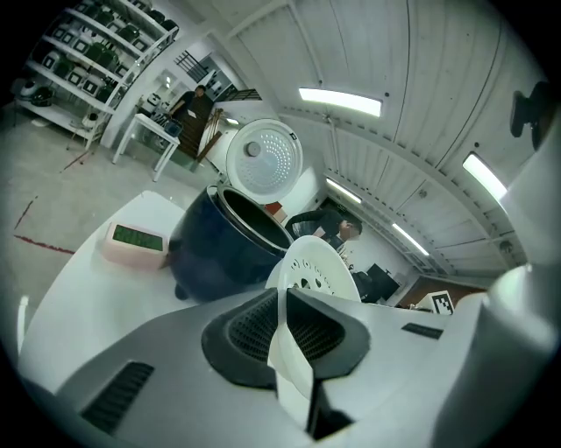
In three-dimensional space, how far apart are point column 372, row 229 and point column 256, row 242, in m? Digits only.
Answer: 5.33
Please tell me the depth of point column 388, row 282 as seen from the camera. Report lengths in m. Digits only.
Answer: 3.54
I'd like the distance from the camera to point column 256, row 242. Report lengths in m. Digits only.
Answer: 0.20
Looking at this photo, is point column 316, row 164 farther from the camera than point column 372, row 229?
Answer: nope
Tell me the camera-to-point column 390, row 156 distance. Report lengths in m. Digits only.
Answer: 1.72
